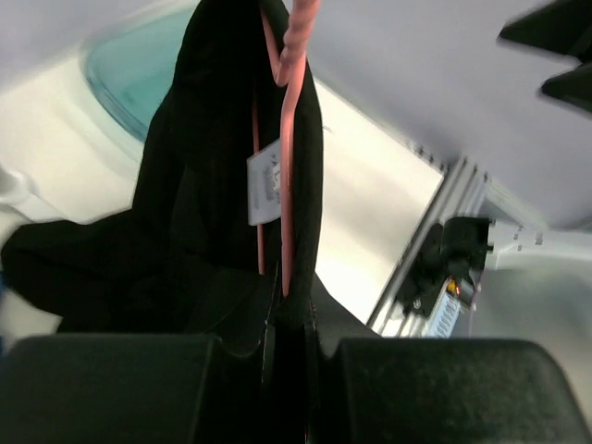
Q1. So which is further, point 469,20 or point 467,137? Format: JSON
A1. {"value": "point 467,137"}

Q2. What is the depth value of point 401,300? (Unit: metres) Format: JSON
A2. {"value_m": 0.630}

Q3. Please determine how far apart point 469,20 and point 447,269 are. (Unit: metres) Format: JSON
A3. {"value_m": 0.442}

